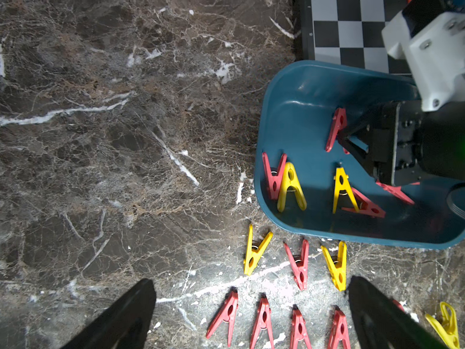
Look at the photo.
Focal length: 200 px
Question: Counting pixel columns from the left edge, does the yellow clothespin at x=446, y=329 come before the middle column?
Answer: No

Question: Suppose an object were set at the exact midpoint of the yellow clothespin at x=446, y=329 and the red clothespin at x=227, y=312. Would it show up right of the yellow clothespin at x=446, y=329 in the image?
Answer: No

